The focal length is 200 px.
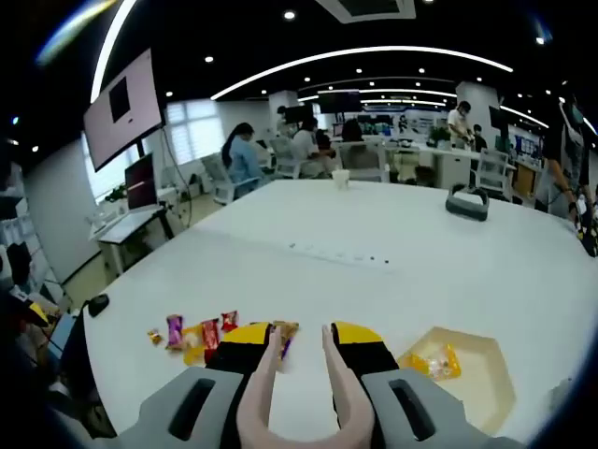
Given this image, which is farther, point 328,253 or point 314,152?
point 314,152

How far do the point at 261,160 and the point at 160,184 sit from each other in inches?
97.06

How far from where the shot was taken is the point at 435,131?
6.990 feet

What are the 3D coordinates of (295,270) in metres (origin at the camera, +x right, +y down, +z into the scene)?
(-0.013, 0.082, 0.411)

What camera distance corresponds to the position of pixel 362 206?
0.657 meters

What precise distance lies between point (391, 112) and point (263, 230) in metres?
6.026

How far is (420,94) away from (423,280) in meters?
6.584

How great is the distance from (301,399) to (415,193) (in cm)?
79.7

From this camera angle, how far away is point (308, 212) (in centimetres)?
66.4

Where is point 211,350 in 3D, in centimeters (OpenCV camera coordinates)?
(-13.7, 17.9, 23.9)

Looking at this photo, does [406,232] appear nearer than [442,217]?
Yes

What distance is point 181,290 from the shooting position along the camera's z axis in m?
0.388

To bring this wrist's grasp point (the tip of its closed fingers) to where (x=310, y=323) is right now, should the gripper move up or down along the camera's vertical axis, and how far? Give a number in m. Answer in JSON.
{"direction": "down", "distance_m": 0.089}

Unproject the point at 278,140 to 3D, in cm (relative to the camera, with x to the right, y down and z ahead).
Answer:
(-28.4, -111.7, 224.5)

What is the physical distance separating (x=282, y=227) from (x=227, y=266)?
209mm

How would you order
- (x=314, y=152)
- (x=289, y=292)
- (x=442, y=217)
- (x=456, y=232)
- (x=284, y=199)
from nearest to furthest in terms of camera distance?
1. (x=289, y=292)
2. (x=456, y=232)
3. (x=442, y=217)
4. (x=284, y=199)
5. (x=314, y=152)

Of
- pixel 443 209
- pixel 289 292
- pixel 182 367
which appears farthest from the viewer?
pixel 443 209

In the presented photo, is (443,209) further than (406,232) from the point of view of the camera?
Yes

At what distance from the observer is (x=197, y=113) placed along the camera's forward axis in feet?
13.136

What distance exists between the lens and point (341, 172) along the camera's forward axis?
2.612 feet

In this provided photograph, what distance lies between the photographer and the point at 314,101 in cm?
549.0

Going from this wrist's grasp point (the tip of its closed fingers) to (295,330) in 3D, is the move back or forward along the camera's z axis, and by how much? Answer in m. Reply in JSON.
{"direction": "forward", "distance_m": 0.150}

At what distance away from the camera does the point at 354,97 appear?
2.275 m

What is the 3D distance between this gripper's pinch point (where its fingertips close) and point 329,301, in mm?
211

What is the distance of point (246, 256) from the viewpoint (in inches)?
18.97

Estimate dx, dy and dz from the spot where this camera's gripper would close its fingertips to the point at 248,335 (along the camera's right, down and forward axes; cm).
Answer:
(-3.7, -0.7, -4.6)

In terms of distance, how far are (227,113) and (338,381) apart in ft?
20.281
